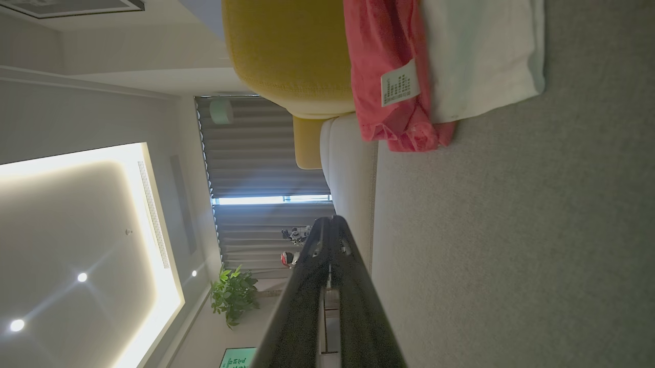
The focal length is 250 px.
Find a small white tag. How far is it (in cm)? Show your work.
Location: (401, 88)
Edge pixels: (381, 88), (417, 76)
Apparent span = √((417 − 381)² + (88 − 76)²) = 38 px
True span ≈ 2.8 cm
Distance from the camera = focal length × true span / apparent span = 250 × 2.8 / 38 = 18.4 cm
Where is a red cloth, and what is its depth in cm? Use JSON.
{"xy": [385, 32], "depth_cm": 17.4}
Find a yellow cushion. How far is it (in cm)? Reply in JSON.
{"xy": [285, 35], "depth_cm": 49.2}
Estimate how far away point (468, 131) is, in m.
0.175
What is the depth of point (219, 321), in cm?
344.9
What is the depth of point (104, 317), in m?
2.352
